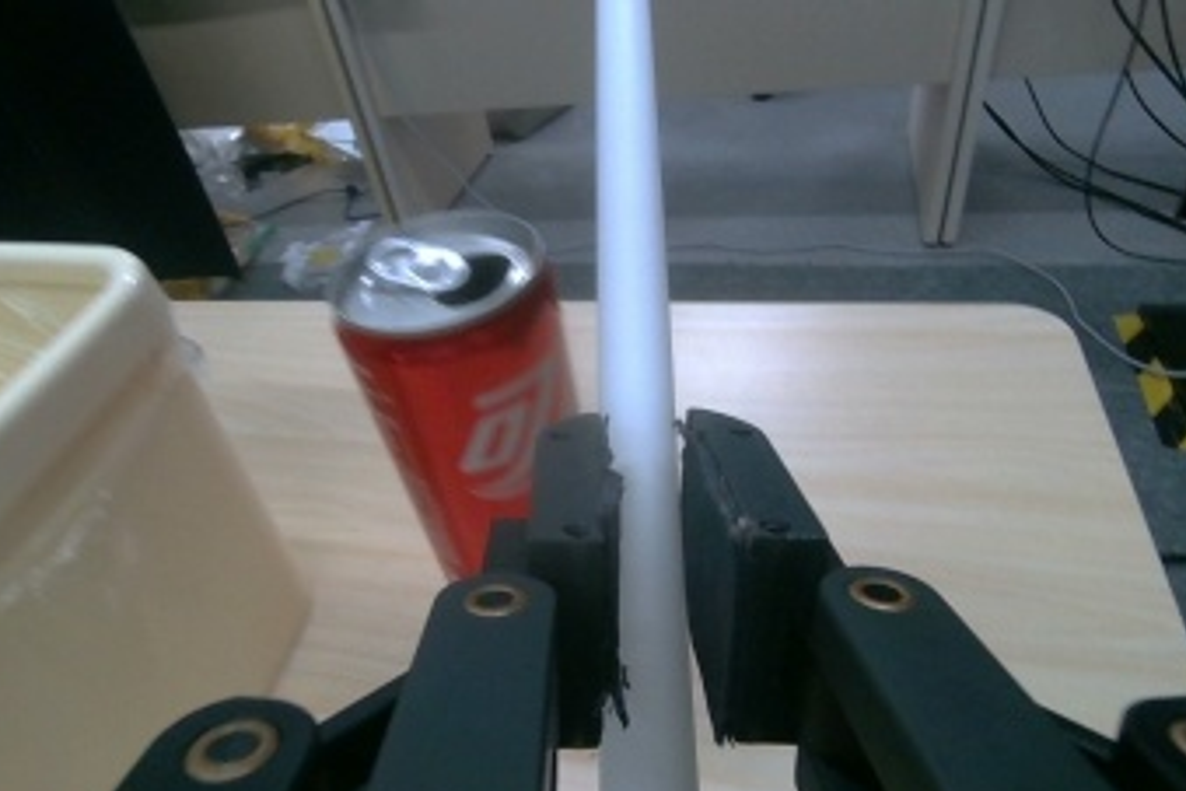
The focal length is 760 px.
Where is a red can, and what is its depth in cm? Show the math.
Pixel: (446, 295)
Edge pixels: (378, 425), (566, 341)
Span in the image = sqrt((566 - 378)**2 + (425 - 341)**2) = 206 px
Physical span ~ 5.3 cm
Depth = focal length * physical span / span in the image = 760 * 5.3 / 206 = 19.6 cm
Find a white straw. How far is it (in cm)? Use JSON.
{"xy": [648, 761], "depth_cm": 8.1}
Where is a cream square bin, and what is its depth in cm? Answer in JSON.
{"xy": [64, 589], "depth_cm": 19.1}
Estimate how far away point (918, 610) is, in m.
0.07
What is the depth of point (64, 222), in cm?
142.7
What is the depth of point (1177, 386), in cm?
113.0
